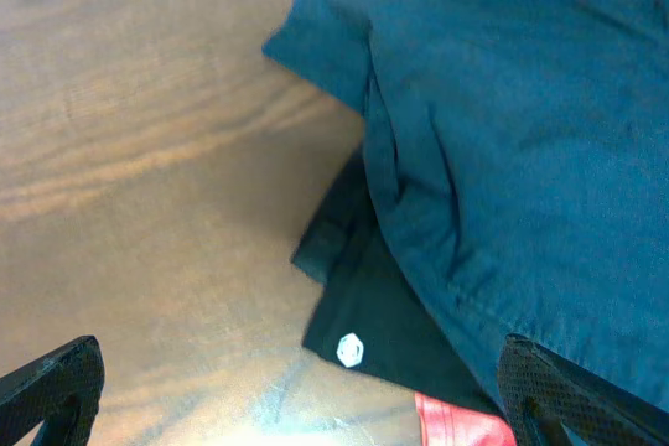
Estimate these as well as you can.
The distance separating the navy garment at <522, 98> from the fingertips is 27.6 cm.
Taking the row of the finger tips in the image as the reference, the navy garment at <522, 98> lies above it.
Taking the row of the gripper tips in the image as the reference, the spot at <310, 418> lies below it.
